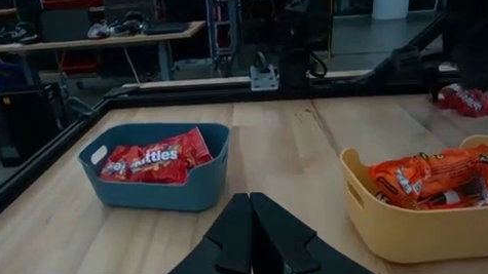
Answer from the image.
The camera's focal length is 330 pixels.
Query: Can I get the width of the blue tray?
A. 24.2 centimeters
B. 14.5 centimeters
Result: B
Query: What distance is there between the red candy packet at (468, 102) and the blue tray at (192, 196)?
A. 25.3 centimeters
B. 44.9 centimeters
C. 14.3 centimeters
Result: B
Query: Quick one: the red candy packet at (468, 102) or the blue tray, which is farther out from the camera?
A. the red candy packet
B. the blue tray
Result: A
